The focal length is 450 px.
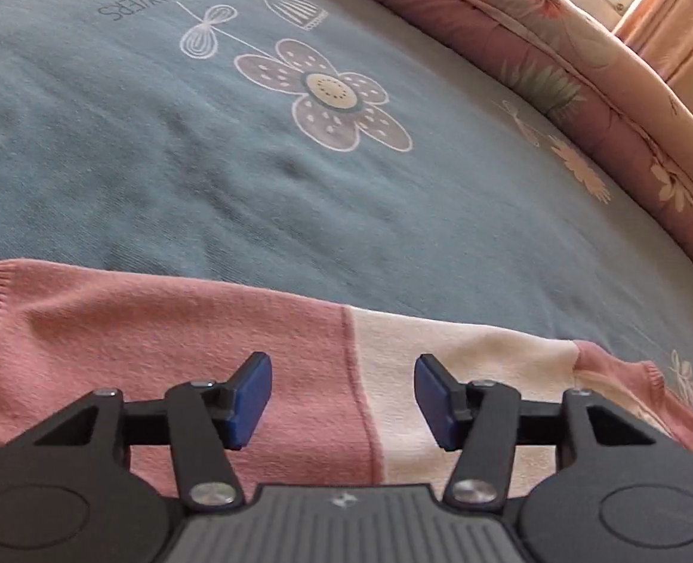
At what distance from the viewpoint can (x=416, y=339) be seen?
0.245m

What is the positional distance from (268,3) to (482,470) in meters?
0.545

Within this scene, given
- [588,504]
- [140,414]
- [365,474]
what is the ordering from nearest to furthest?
[588,504], [140,414], [365,474]

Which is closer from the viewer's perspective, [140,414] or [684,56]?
[140,414]

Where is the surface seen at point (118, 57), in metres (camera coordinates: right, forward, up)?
(-0.176, 0.277, 0.170)

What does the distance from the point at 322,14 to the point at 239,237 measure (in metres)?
0.420

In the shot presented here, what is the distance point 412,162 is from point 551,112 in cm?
52.9

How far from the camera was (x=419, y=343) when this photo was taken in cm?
24.4

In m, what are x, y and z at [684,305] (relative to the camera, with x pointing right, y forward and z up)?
(0.549, 0.569, -0.048)

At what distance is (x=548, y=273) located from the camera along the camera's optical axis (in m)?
0.382

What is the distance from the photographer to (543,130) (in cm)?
67.1

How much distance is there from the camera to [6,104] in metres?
0.204

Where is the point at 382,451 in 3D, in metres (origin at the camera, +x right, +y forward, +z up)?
(0.016, 0.194, -0.078)

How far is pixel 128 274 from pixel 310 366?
0.096m

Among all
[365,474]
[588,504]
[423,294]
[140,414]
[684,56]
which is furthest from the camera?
[684,56]

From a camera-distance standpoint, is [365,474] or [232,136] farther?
[232,136]

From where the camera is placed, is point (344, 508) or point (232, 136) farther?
point (232, 136)

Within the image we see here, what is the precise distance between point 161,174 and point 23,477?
217mm

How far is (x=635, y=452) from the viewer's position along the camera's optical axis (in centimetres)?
6.3

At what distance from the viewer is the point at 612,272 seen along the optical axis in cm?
47.6

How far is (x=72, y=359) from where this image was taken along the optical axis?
0.158m

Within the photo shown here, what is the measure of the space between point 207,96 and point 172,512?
0.308 metres

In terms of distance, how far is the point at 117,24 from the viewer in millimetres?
303
